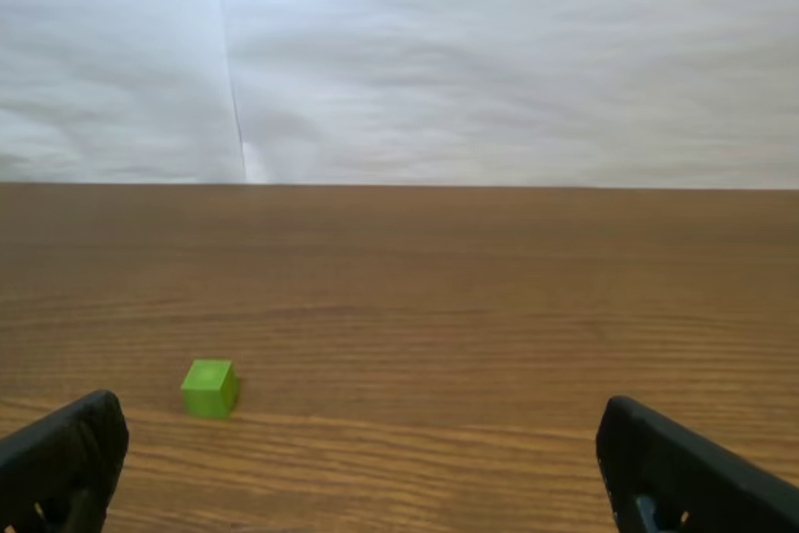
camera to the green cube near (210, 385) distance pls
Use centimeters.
31.1 centimeters
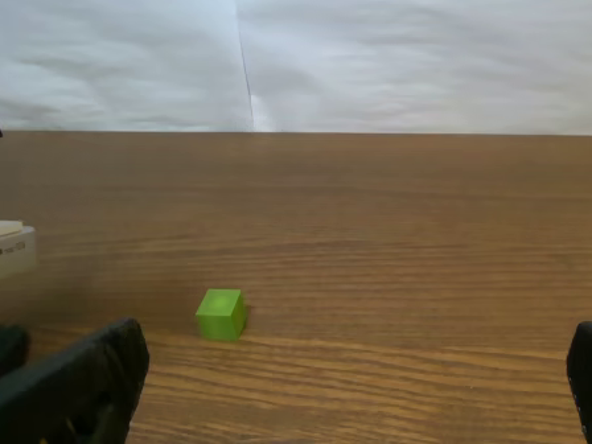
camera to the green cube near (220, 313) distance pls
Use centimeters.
31.0 centimeters
